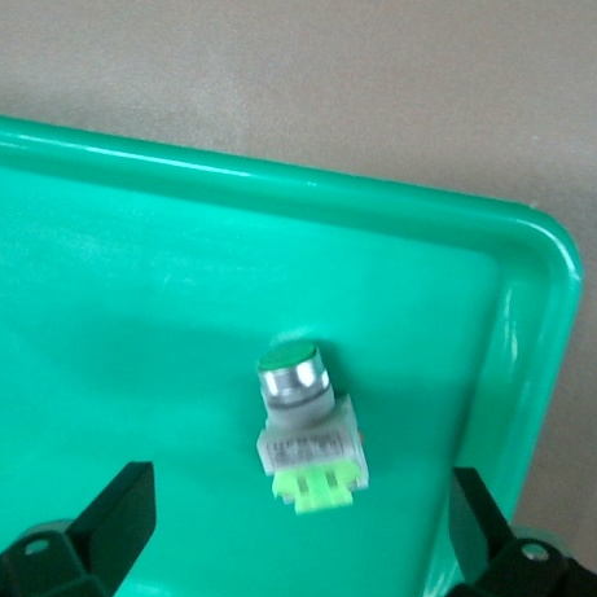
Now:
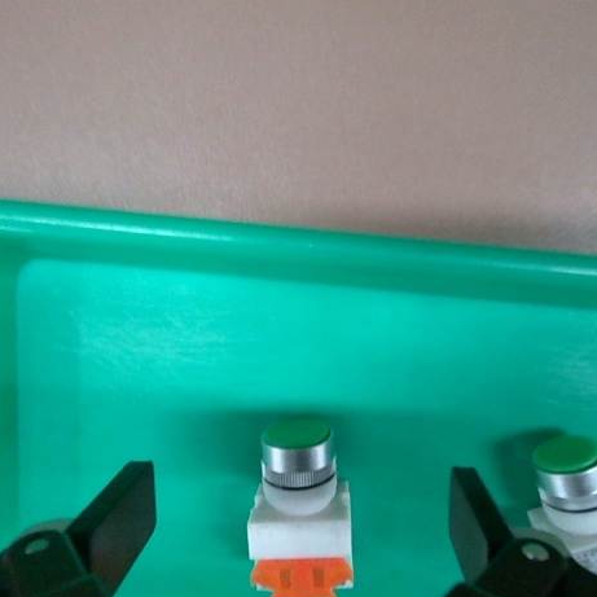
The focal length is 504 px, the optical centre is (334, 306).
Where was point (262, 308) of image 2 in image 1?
[25, 200]
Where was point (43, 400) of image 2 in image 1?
out of view
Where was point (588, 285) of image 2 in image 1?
[288, 194]
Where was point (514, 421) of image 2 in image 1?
[259, 327]
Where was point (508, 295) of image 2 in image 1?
[244, 204]
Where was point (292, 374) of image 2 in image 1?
[56, 265]
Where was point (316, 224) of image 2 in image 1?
[71, 122]
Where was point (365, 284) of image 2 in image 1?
[112, 183]
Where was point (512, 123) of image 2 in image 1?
[253, 31]
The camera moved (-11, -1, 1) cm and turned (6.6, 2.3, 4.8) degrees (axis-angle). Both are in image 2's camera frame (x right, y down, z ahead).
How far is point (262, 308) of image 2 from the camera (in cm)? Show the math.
Match in image 1: (25, 200)
Lens distortion: small
Without the rotation = (25, 200) rotated by (-6.6, -2.3, -4.8) degrees = (-4, 285)
Disparity in x = -4 - 262 = -266 px
Pixels from centre = -4 - 334 = -338 px
Depth = (focal length · move right - pixels from centre · move ahead) / disparity = (504 · (-11) - (-338) · 1) / (-266) = (-5544 - (-338)) / (-266) = -5206 / (-266) = 19.6 cm
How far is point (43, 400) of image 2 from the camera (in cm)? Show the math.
Match in image 1: out of view, so can't triangulate
Depth by eye ≈ 20.0 cm
